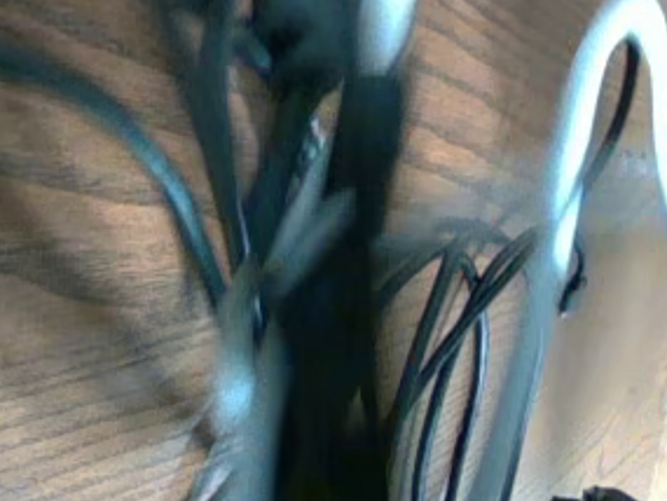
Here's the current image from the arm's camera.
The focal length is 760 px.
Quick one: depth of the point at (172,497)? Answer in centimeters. Looks like 16.2 cm.
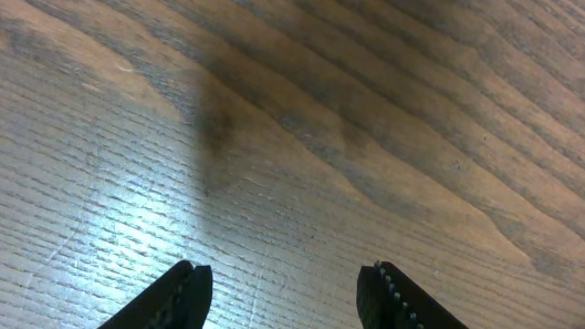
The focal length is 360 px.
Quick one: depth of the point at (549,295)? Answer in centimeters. Looks like 16.6 cm.
